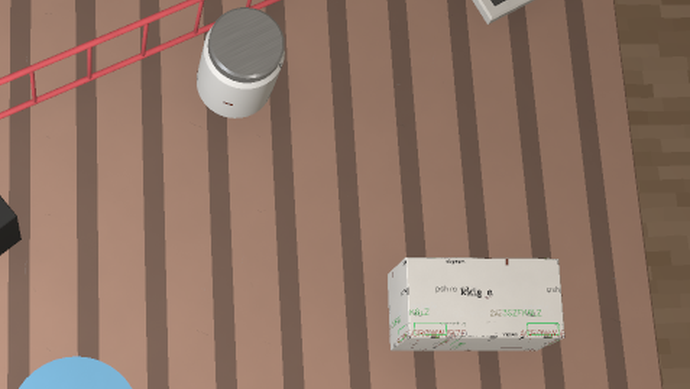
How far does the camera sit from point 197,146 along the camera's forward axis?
3.873 feet

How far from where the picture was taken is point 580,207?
1.229m

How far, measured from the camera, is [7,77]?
1.076m

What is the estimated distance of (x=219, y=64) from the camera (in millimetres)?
1095

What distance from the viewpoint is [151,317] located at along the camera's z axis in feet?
3.733

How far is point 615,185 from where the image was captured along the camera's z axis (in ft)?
4.067

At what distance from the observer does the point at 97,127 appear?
3.836 feet
